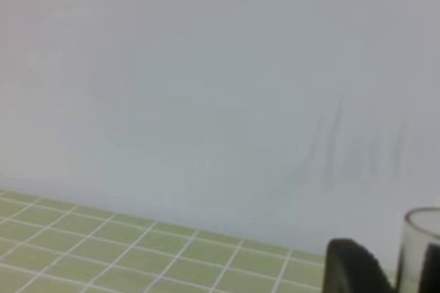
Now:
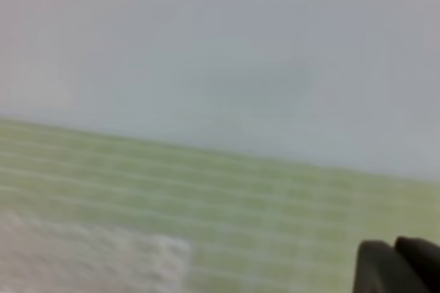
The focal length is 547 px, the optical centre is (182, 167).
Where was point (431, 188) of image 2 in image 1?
out of view
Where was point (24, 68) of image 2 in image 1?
[84, 95]
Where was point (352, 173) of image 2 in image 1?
out of view
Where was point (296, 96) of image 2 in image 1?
out of view
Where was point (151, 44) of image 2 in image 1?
[275, 59]
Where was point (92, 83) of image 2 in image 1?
[178, 117]
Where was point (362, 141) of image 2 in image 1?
out of view
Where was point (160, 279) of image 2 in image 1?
out of view
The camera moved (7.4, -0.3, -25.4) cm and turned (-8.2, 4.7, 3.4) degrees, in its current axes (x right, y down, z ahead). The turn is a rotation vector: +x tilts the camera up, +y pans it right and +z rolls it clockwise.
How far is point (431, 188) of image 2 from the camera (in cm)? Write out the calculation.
Match in image 1: out of view, so can't triangulate
Estimated depth ~ 71.6 cm
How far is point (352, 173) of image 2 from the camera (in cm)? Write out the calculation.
Match in image 1: out of view, so can't triangulate
Estimated depth ~ 74.5 cm
